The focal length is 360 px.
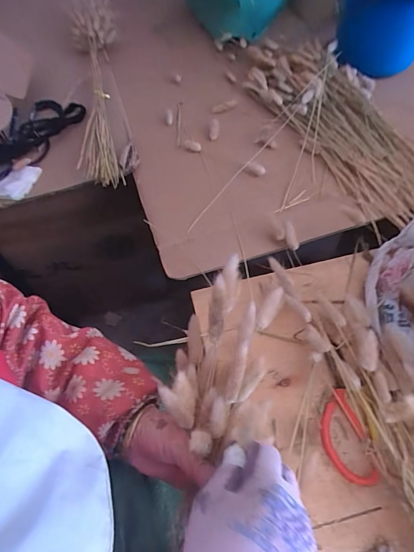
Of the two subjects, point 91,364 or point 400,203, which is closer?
point 91,364

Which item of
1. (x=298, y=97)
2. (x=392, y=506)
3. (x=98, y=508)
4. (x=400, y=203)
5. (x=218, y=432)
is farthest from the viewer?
(x=298, y=97)

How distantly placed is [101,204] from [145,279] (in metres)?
0.309

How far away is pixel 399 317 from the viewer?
0.423 metres

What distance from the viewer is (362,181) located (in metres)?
0.554

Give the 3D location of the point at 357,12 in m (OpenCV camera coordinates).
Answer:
(0.260, -0.456, 0.629)

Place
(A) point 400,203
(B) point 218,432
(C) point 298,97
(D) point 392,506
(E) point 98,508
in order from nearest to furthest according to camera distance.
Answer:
(E) point 98,508, (B) point 218,432, (D) point 392,506, (A) point 400,203, (C) point 298,97

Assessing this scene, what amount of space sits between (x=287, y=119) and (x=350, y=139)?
11.3 cm

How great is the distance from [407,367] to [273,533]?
0.806ft

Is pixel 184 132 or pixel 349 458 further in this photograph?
pixel 184 132

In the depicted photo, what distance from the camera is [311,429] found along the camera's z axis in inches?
15.45

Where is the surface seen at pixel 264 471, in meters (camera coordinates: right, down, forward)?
(0.039, 0.132, 0.237)

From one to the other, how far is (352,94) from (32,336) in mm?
678

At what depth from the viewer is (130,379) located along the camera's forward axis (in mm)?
355

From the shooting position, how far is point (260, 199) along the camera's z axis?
1.825 feet

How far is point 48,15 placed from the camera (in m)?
0.799

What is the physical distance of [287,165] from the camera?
0.602 meters

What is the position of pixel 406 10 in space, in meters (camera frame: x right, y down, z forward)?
(0.343, -0.454, 0.621)

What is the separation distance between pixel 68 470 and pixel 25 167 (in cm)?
53.2

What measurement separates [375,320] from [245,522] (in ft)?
1.028

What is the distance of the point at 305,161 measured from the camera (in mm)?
611

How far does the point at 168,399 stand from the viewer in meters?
0.295

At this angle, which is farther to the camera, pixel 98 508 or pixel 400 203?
pixel 400 203
